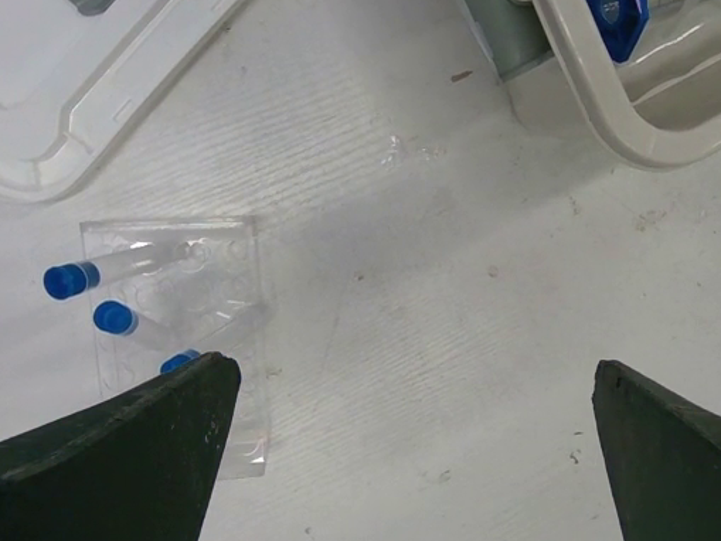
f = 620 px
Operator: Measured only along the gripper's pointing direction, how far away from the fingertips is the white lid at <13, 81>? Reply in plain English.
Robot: Looking down the gripper's axis, the fingertips are behind the white lid at <13, 81> by 18.5 centimetres.
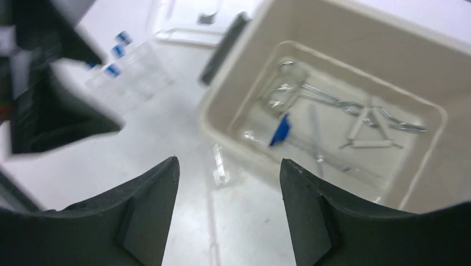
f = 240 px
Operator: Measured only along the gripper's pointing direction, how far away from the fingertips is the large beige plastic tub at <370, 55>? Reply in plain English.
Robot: Looking down the gripper's axis, the fingertips are behind the large beige plastic tub at <370, 55> by 19.5 centimetres.
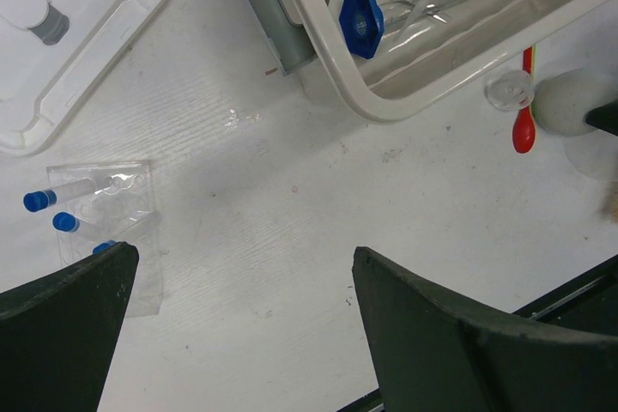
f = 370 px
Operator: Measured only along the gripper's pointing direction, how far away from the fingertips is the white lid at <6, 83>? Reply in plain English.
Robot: Looking down the gripper's axis, the fingertips are behind the white lid at <6, 83> by 19.1 centimetres.
